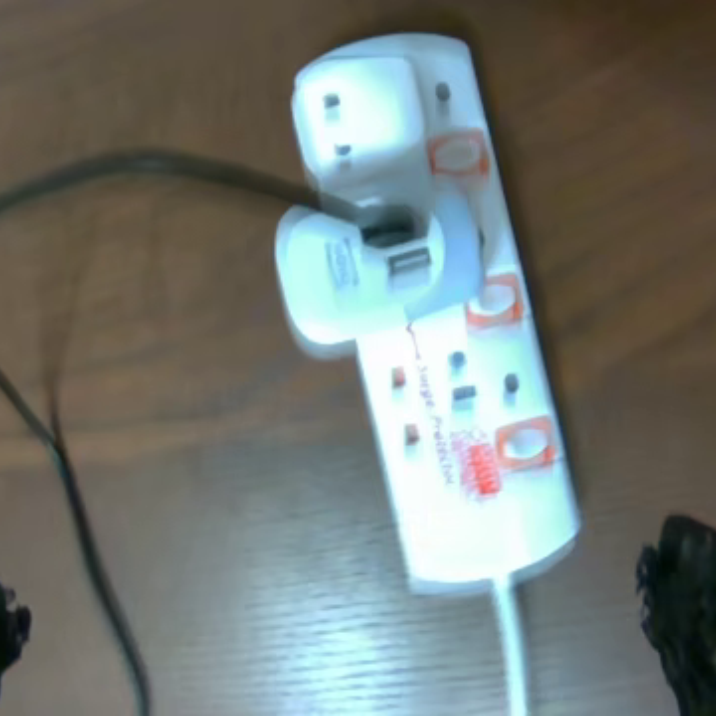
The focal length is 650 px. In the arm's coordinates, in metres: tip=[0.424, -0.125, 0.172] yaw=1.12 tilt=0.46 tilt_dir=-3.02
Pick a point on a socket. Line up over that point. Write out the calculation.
Socket: at (458, 388)
Going straight down, the gripper lands at: (411, 431)
Offset right in the image ≈ 0.017 m
Offset up in the image ≈ 0.017 m
Image right, in the arm's axes = (cos(yaw), sin(yaw)) = (cos(1.12), sin(1.12)) = (0.436, 0.900)
Image up, in the arm's axes = (-sin(yaw), cos(yaw)) = (-0.900, 0.436)
Move = offset right · image right + offset up · image up = 0.017 · (0.436, 0.900) + 0.017 · (-0.900, 0.436) = (-0.008, 0.023) m
Goal = tip + move = (0.424, -0.125) + (-0.008, 0.023) = (0.416, -0.102) m
Distance to move = √((-0.008)² + 0.023²) = 0.024 m
Already lined up (within 0.02 m)? 0.024 ≥ 0.02, so no
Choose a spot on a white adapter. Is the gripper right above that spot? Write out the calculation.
White adapter: at (368, 281)
Going straight down, the gripper lands at: (411, 431)
Offset right in the image ≈ -0.010 m
Offset up in the image ≈ 0.054 m
Image right, in the arm's axes = (cos(yaw), sin(yaw)) = (cos(1.12), sin(1.12)) = (0.436, 0.900)
Image up, in the arm's axes = (-sin(yaw), cos(yaw)) = (-0.900, 0.436)
Move = offset right · image right + offset up · image up = -0.010 · (0.436, 0.900) + 0.054 · (-0.900, 0.436) = (-0.053, 0.015) m
Goal = tip + move = (0.424, -0.125) + (-0.053, 0.015) = (0.371, -0.110) m
Distance to move = √((-0.053)² + 0.015²) = 0.055 m
Lined up (within 0.02 m)? 0.055 ≥ 0.02, so no
